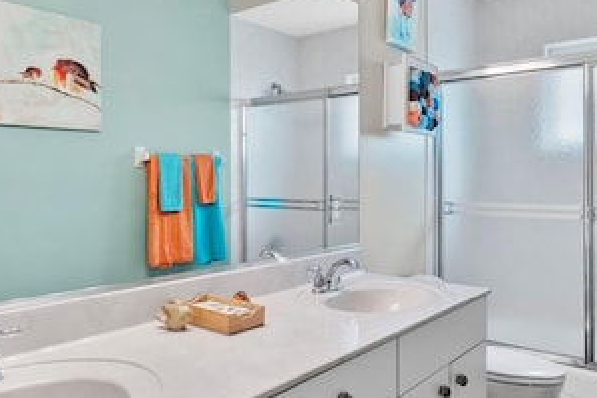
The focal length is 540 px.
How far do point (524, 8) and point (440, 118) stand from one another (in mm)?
972

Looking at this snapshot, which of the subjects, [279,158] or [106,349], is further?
[279,158]

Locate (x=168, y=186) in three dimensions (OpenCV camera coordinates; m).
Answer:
(-0.37, -0.04, 1.51)

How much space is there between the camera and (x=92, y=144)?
4.34ft

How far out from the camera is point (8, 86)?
1.16m

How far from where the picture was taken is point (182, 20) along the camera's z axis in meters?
1.56

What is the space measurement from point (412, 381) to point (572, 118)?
5.80 ft

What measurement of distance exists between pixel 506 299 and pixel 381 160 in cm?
108

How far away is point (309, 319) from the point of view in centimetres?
152

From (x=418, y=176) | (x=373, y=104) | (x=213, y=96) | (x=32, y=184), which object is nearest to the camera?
(x=32, y=184)

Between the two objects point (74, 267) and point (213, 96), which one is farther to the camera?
point (213, 96)

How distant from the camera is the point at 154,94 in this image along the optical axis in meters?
1.47

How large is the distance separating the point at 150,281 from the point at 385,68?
1483 mm

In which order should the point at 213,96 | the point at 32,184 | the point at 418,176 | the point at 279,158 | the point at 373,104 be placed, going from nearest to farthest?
the point at 32,184, the point at 213,96, the point at 279,158, the point at 373,104, the point at 418,176

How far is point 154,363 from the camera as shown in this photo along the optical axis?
1.12m

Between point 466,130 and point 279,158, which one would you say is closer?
point 279,158

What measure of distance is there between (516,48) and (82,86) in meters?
2.81

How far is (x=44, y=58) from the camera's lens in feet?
3.99

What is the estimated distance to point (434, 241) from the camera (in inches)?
118

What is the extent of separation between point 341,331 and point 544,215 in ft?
5.72

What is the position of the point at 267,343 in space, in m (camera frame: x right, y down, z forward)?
(-0.07, 0.34, 1.28)

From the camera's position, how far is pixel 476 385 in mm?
1868

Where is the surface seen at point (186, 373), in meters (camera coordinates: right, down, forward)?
(-0.22, 0.34, 1.07)
